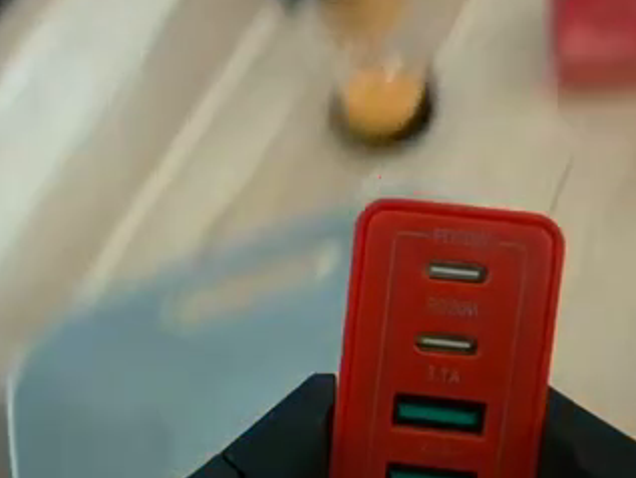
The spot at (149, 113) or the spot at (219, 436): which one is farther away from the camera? spot at (149, 113)
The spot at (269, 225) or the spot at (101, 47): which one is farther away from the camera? spot at (101, 47)
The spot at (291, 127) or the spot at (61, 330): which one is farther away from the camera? spot at (291, 127)
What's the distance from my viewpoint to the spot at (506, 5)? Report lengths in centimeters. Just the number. 29.5
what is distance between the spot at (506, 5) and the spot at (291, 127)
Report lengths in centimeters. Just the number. 11.1
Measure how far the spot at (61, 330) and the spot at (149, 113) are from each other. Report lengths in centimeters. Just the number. 16.1
